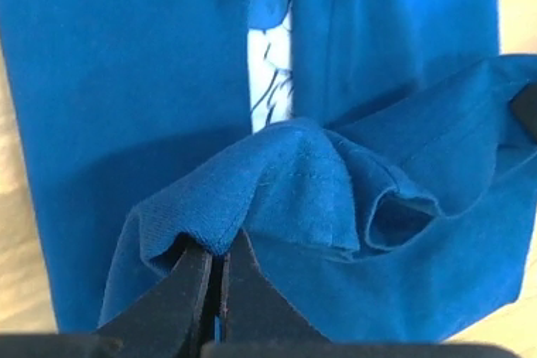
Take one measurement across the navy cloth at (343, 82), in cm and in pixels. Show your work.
Actual span ≈ 18.3 cm
Edges: (10, 82), (524, 82)
Span in pixels = 524 − 10 = 514 px
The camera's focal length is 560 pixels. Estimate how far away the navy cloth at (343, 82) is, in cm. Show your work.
Distance = focal length × actual span ÷ span in pixels = 560 × 18.3 ÷ 514 = 19.9 cm
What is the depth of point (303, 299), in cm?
20.6
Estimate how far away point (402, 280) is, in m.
0.227
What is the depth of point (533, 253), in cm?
30.8
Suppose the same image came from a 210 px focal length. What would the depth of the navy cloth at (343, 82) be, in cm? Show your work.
Distance = focal length × actual span ÷ span in pixels = 210 × 18.3 ÷ 514 = 7.5 cm
